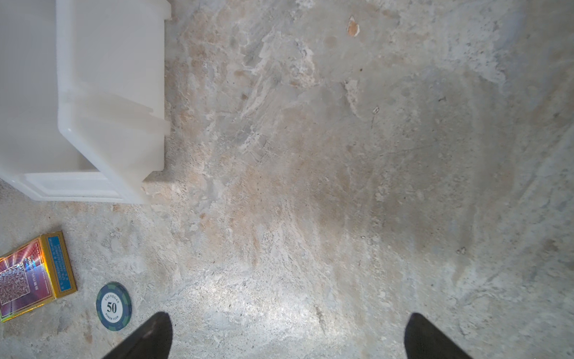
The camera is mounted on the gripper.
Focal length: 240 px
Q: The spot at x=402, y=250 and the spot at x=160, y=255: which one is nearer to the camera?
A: The spot at x=402, y=250.
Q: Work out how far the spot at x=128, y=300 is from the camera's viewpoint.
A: 21.6 centimetres.
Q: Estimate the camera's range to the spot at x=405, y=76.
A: 15.7 centimetres.
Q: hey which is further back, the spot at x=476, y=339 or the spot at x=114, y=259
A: The spot at x=114, y=259.
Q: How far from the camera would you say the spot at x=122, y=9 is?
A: 16.5 centimetres.
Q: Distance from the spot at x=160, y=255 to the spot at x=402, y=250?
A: 19.2 centimetres.
